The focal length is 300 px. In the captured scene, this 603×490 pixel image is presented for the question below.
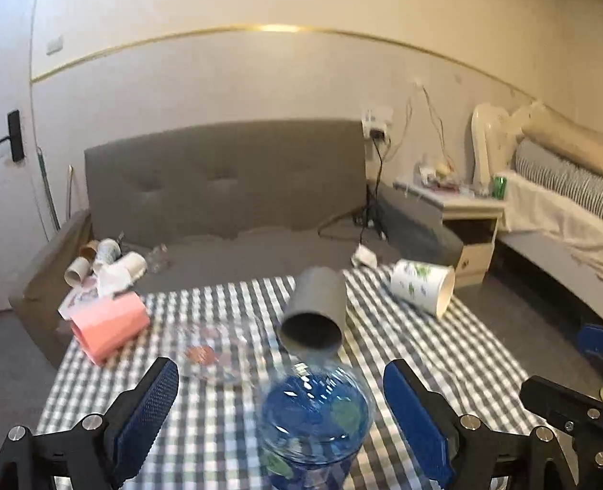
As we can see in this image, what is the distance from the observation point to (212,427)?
0.226 m

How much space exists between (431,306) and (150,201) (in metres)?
1.038

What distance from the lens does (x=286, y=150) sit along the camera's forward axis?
112.0 cm

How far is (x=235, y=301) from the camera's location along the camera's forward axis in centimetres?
41.4

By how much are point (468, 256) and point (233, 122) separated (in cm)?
121.3

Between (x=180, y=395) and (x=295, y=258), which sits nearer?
(x=180, y=395)

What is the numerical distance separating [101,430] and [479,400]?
0.337m

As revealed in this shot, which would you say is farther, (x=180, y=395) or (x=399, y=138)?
(x=399, y=138)

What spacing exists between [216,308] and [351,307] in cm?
19.0

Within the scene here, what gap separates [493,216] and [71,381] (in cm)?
156.5

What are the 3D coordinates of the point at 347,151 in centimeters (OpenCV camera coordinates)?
(19.1, -39.0, 117.6)

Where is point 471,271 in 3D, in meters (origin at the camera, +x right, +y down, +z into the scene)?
(0.867, 0.110, 1.324)

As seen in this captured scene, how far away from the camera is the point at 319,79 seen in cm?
112.9

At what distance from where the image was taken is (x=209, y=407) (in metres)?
0.247

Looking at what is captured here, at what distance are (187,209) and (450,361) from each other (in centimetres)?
102.5

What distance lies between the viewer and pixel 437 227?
0.896 m

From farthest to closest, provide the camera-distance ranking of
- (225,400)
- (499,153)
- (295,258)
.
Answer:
(499,153)
(295,258)
(225,400)

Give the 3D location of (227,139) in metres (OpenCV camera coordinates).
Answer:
(-0.276, -0.412, 1.058)

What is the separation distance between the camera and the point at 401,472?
0.185m

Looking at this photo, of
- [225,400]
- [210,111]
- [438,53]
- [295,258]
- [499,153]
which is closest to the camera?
[225,400]

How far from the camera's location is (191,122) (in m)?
1.073

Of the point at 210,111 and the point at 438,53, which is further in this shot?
the point at 438,53

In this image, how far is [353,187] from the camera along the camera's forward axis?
1213mm
